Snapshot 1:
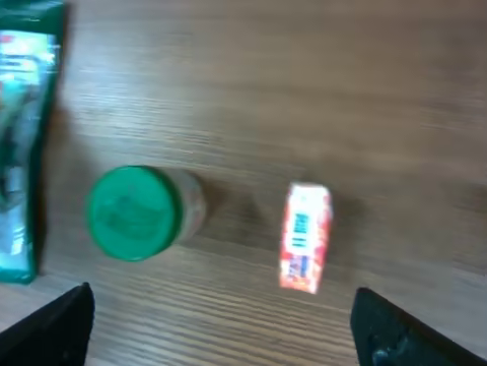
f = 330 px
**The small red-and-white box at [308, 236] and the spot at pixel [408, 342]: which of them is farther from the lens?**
small red-and-white box at [308, 236]

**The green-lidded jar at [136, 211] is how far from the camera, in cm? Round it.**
22

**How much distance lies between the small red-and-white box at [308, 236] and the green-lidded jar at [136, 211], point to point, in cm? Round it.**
12

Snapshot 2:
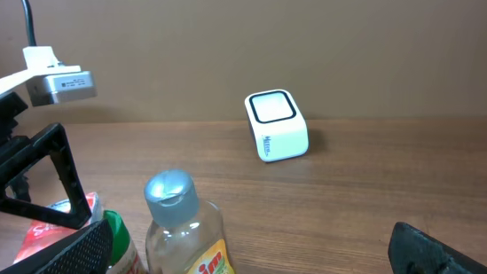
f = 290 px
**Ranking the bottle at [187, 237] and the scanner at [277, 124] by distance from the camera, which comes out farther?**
scanner

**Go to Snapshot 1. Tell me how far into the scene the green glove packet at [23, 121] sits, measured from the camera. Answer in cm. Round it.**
31

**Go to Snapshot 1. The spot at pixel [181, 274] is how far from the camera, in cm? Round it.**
30

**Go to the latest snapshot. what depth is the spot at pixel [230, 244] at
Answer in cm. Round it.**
35

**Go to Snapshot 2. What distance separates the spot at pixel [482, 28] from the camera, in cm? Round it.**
46

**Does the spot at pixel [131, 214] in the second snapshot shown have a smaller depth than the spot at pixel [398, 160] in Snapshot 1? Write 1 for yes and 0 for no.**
0

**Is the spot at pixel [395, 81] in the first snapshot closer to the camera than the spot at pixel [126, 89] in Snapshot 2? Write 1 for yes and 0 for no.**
1

